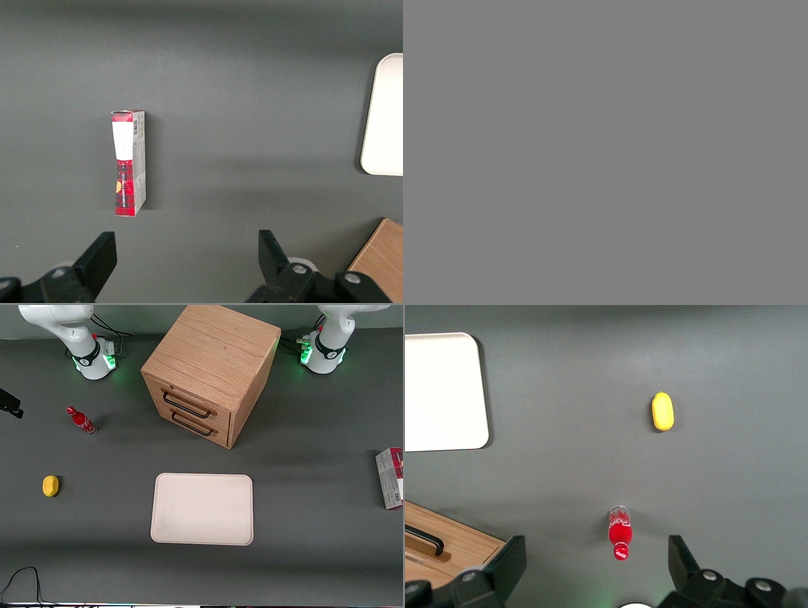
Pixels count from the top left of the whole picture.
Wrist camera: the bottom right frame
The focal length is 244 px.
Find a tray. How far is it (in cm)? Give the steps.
Pixel: (443, 392)
Endpoints: (442, 333), (447, 449)
Size in the image = √((447 - 442)² + (449 - 333)²) = 116 px
Physical size ≈ 26.9 cm
Distance from the camera = focal length × physical size / size in the image = 244 × 26.9 / 116 = 56.6 cm
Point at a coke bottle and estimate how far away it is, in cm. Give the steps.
Pixel: (620, 529)
Endpoints: (608, 532), (632, 532)
Size in the image = 632 - 608 = 24 px
Physical size ≈ 5.3 cm
Distance from the camera = focal length × physical size / size in the image = 244 × 5.3 / 24 = 53.9 cm
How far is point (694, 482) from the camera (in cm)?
62.2
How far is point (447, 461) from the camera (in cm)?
60.5
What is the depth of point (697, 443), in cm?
60.3
